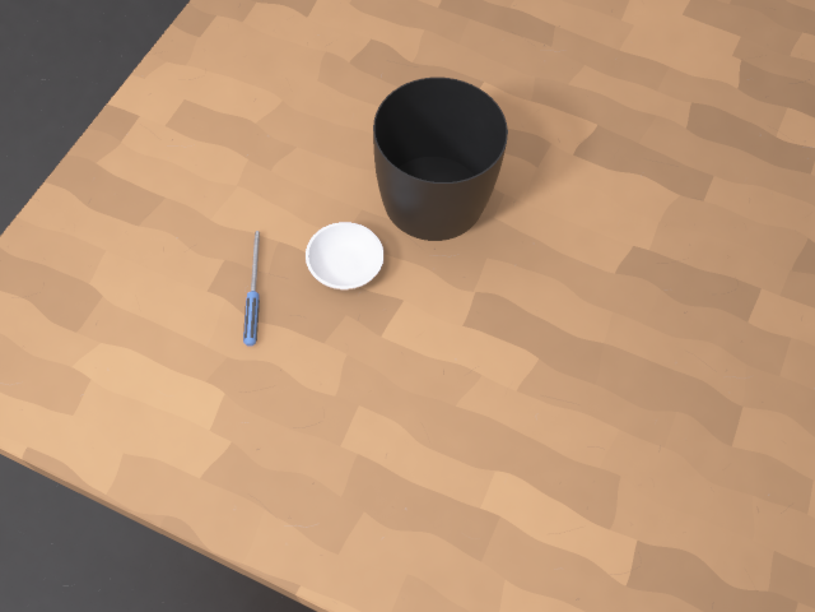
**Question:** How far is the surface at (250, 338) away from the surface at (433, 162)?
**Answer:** ~30.5 centimeters

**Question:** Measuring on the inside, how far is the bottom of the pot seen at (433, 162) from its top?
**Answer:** ~12.1 centimeters

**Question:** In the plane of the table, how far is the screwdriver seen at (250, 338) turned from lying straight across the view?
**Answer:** ~89°

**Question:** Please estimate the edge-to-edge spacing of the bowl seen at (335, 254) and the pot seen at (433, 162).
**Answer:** ~3.1 centimeters

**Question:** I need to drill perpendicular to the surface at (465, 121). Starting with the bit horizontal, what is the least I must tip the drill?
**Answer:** ~5°

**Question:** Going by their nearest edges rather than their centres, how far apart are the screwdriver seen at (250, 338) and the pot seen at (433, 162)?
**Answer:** ~13.9 centimeters

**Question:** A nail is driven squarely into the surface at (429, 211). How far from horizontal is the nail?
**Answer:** ~4°

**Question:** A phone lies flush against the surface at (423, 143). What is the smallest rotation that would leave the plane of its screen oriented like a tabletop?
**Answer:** ~81°

